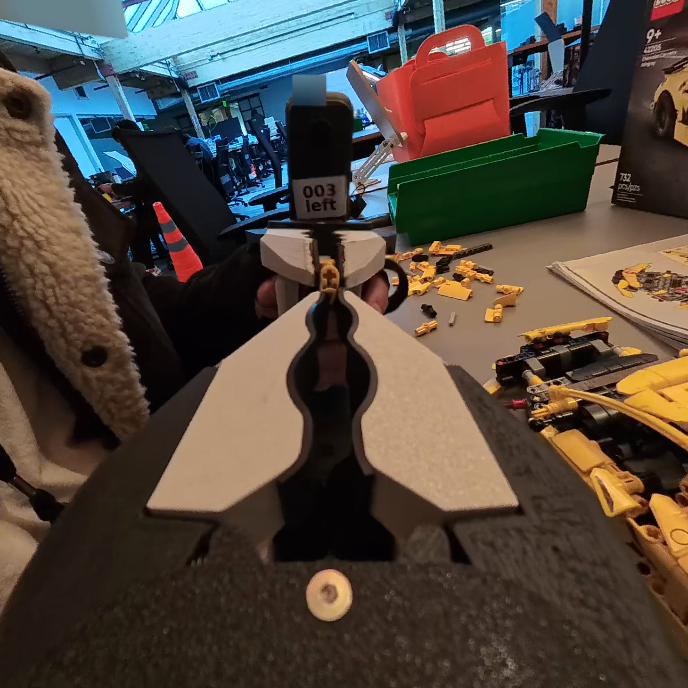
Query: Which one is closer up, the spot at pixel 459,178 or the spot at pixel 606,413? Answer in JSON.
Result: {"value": "spot at pixel 606,413"}
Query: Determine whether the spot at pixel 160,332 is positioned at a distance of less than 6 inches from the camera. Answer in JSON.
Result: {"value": false}
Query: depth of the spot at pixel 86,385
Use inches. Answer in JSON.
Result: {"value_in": 9.1}
